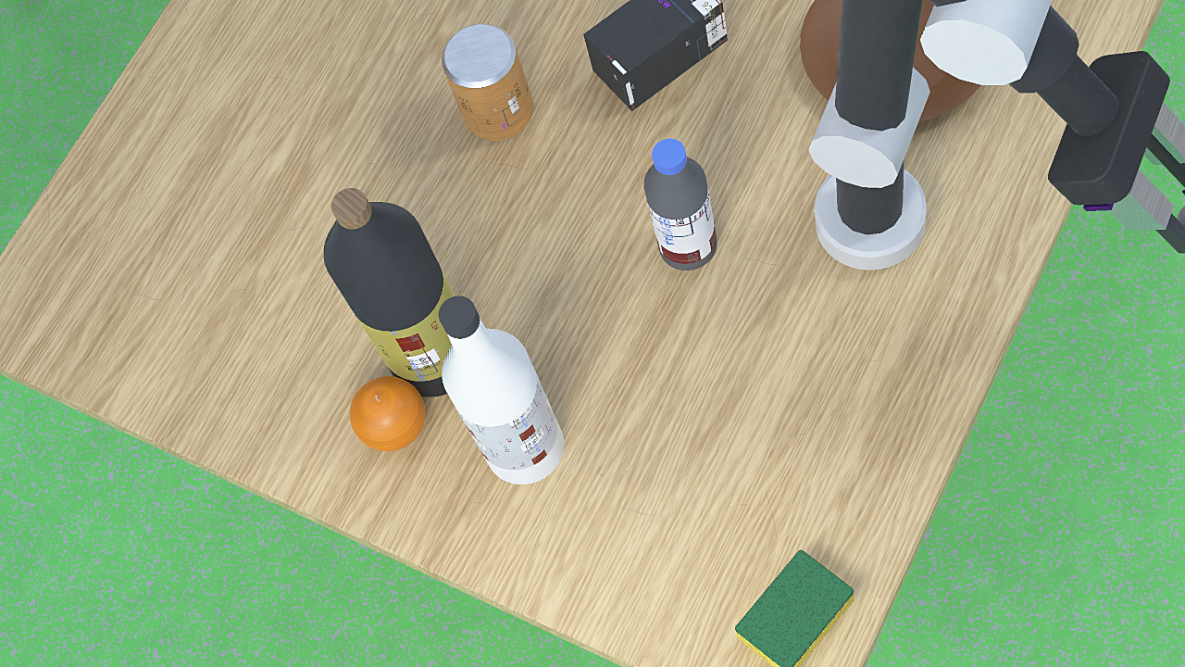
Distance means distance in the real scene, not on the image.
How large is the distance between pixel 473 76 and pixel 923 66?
0.449 meters

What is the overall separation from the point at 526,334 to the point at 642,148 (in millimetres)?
229

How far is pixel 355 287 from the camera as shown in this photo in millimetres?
1517

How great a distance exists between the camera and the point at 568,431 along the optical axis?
1693 mm

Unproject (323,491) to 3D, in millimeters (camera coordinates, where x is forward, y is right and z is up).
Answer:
(1704, -255, -150)

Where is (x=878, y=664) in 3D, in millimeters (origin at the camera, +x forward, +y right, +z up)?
(2285, 363, -421)

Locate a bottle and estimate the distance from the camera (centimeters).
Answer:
(679, 207), 163.0 centimeters

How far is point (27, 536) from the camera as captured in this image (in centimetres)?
252.9

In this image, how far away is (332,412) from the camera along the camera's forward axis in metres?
1.737

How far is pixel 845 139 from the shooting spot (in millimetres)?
1519

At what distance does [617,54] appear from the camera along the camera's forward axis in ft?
5.825

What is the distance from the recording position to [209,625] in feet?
7.991

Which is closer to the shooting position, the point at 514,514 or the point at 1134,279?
the point at 514,514

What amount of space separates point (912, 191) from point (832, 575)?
384mm

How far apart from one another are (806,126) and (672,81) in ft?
0.485

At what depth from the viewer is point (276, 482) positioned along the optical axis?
1.715m

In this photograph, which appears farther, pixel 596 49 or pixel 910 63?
pixel 596 49

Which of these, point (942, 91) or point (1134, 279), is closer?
point (942, 91)

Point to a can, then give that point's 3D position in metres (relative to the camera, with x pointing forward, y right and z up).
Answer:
(488, 81), at (1.737, -0.101, 0.243)
